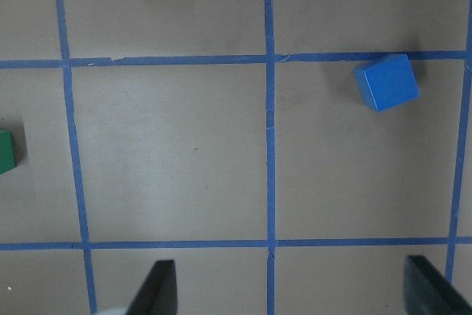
Prompt: How far is the fingertip position from the green cube at pixel (8, 163), in m?
Response: About 0.435 m

Prompt: left/right + up/down from the gripper axis to the blue block at pixel (386, 80)
(in m)
Response: Right by 0.119 m; up by 0.087 m

